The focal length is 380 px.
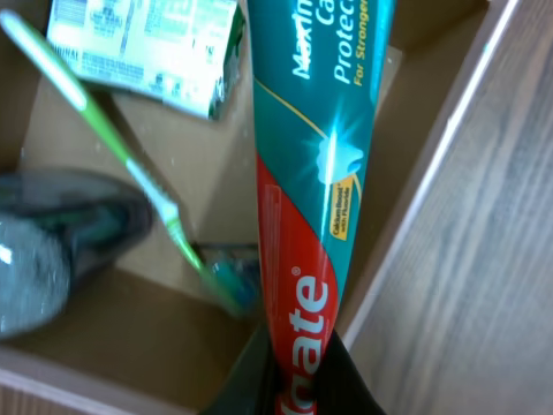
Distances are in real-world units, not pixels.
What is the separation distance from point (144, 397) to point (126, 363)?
0.063ft

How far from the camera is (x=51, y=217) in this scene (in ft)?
0.478

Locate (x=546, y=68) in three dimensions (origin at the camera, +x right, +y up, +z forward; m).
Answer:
(0.155, 0.080, 0.207)

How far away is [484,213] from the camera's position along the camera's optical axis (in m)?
0.225

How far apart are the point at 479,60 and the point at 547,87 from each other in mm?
138

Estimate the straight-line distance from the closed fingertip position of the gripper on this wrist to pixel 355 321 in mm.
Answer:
46

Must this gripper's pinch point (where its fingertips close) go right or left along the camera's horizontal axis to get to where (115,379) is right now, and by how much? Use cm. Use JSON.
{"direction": "left", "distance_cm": 6.6}

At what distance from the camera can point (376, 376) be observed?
0.816ft

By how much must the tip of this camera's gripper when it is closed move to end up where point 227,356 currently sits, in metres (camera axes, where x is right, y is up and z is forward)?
(-0.028, -0.043, 0.098)

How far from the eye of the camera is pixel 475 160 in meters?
0.218

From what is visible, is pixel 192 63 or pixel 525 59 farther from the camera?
pixel 525 59

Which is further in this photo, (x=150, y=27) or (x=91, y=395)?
(x=150, y=27)

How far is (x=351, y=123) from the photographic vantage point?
0.062 metres

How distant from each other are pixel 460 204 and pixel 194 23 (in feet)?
0.590

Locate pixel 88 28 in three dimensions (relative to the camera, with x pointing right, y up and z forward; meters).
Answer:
(-0.090, 0.086, 0.182)

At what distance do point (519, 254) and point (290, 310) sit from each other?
221mm

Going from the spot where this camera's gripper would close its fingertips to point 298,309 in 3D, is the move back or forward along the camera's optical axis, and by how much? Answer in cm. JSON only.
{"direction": "back", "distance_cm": 2.7}

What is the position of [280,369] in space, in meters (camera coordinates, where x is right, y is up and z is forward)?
(0.001, -0.032, 0.074)

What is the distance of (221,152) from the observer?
220 millimetres

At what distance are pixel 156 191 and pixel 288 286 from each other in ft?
0.500

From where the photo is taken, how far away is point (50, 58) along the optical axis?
17.8 cm

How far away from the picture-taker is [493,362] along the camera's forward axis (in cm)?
24.5

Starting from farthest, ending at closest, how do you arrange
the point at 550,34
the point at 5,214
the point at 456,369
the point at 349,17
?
the point at 456,369, the point at 550,34, the point at 5,214, the point at 349,17

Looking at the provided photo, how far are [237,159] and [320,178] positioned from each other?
6.39 inches

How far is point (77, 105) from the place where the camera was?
0.598 feet

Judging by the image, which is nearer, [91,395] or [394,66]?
[91,395]

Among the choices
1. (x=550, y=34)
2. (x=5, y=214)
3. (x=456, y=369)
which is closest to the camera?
(x=5, y=214)
